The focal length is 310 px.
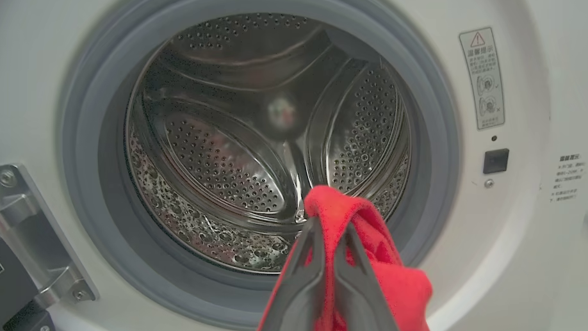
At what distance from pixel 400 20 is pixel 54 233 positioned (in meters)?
0.306

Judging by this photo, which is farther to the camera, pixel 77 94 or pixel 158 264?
pixel 158 264

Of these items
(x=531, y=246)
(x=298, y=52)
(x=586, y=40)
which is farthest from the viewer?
(x=298, y=52)

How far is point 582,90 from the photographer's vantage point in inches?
8.47

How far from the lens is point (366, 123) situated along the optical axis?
581mm

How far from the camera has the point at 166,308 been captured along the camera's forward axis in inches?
11.56

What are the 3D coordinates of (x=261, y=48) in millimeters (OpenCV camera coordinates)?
(-51, -179, 510)

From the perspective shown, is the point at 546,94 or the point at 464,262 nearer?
the point at 546,94

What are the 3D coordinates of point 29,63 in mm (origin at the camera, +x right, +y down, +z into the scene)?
(-170, -65, 216)

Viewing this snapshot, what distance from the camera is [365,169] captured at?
0.609 m

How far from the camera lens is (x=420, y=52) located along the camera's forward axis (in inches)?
8.57

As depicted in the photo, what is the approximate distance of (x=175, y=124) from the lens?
582mm

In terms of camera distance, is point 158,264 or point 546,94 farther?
point 158,264

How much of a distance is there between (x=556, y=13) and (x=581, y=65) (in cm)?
4.5

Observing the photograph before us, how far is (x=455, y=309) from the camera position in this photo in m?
0.293

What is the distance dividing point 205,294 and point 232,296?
0.091 feet

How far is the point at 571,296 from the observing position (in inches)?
23.38

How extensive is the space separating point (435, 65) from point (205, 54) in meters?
0.398

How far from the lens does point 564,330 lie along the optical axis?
526mm

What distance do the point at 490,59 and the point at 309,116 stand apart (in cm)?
35.9

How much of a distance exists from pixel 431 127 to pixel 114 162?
0.254m

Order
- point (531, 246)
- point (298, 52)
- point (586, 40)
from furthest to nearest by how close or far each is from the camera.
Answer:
point (298, 52) > point (531, 246) > point (586, 40)

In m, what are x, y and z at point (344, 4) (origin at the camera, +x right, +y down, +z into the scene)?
(0.033, -0.102, 0.206)
